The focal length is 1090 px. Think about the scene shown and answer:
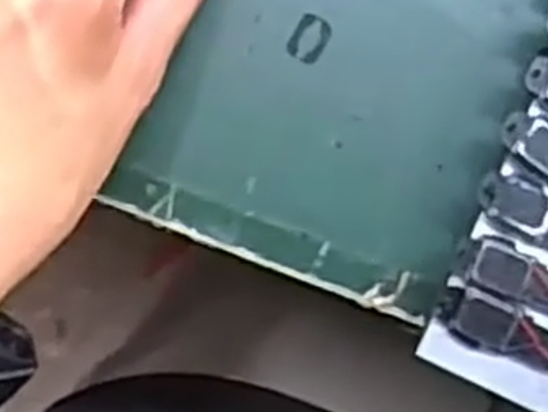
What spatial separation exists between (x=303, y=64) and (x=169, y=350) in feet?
0.620

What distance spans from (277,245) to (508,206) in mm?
69

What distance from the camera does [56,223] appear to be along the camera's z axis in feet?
0.928

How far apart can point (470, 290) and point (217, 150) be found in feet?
0.280

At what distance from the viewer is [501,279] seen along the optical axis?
31.0cm

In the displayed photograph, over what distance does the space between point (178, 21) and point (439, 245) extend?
4.05 inches

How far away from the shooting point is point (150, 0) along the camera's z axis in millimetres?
298

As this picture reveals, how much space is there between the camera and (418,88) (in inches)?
13.04

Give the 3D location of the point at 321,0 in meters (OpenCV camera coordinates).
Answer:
(0.014, -0.063, 0.330)

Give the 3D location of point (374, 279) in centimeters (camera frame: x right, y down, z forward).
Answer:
(3.0, 2.2, 33.0)

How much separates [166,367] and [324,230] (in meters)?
0.169

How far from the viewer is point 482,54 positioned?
330 millimetres

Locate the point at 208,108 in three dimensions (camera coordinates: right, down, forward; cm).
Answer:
(-2.0, -3.0, 32.9)

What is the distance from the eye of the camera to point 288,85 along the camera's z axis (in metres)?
0.331

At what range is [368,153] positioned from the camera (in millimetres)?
332

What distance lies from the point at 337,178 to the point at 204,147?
0.136 ft

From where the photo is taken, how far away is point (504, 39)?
0.329 m

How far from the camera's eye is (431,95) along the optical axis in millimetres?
331
